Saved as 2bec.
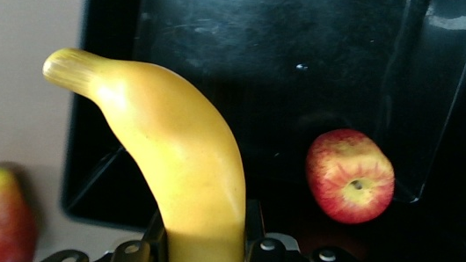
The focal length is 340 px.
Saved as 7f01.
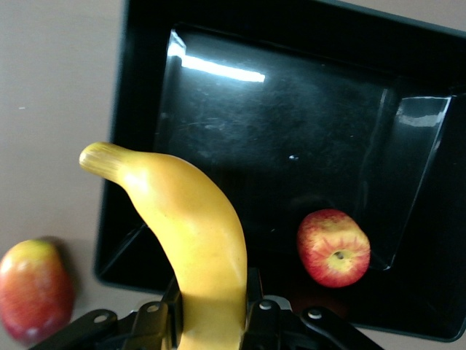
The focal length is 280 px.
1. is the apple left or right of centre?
right
